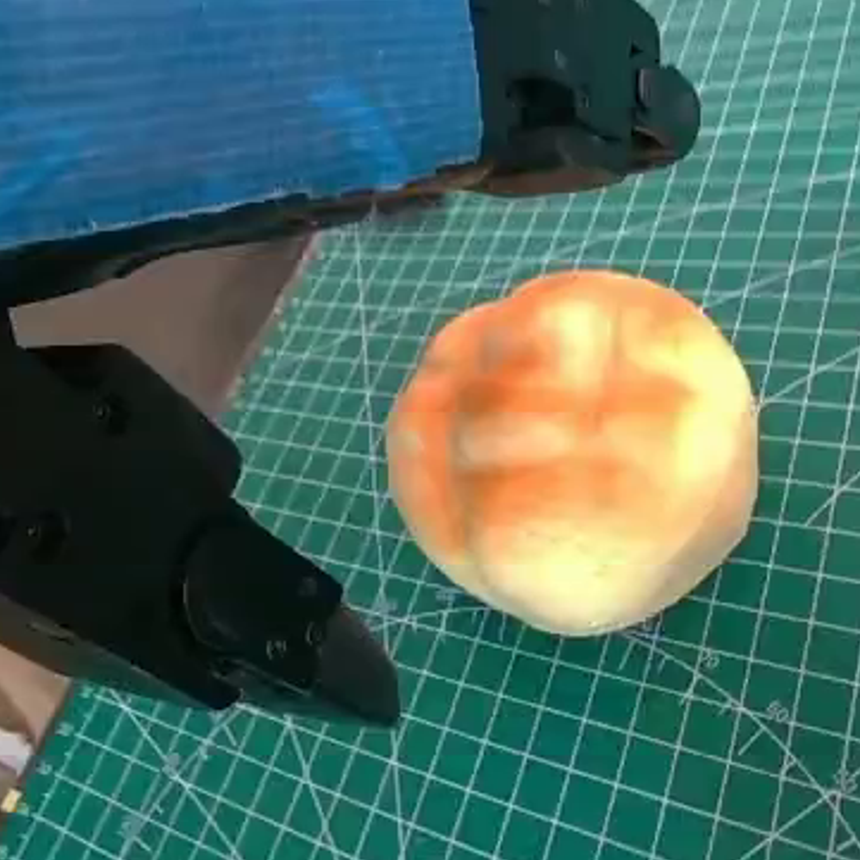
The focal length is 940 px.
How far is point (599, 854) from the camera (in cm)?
17.0
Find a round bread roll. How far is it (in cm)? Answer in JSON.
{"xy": [575, 449], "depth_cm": 16.9}
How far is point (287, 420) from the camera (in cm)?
26.8
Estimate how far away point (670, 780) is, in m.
0.172
